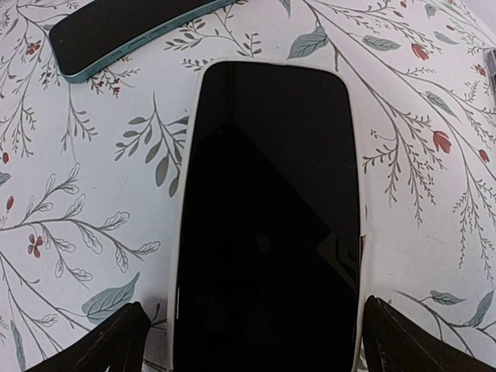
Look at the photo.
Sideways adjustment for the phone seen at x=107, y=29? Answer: 8.9 centimetres to the left
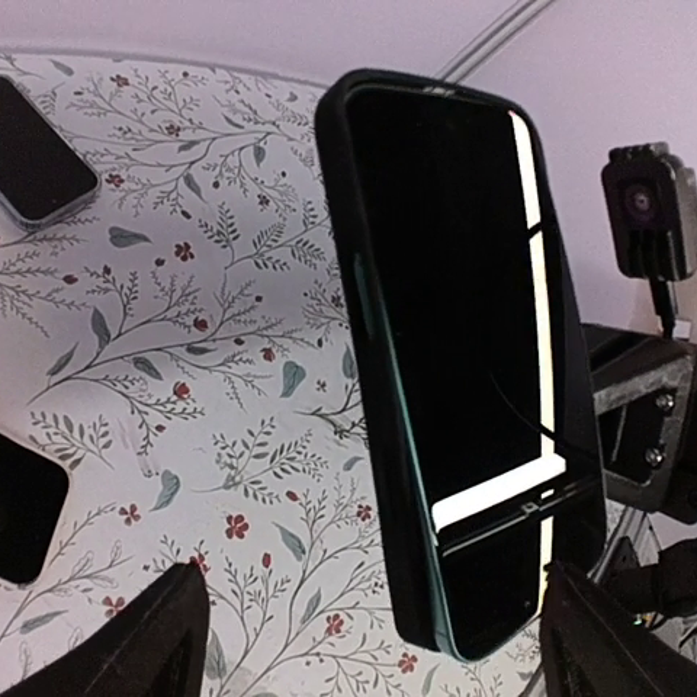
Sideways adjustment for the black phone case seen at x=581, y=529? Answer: 6.3 centimetres to the right
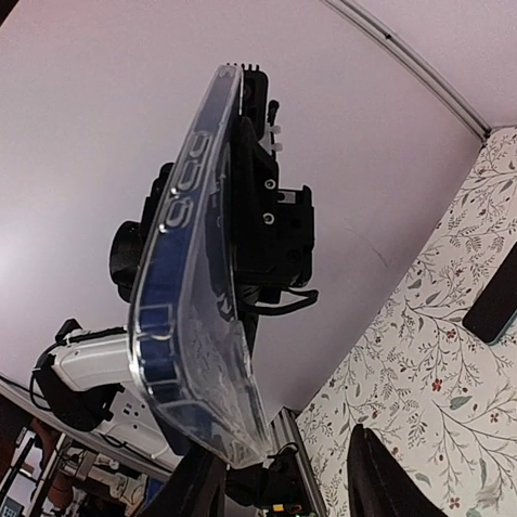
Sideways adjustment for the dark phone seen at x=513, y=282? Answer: 29.6 centimetres to the right
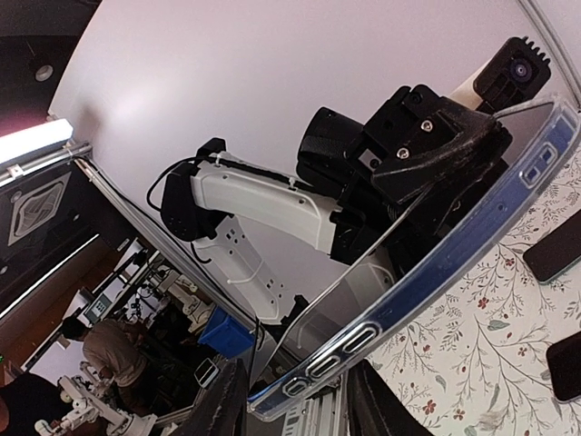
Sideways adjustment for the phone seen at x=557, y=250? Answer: 35.2 centimetres to the right
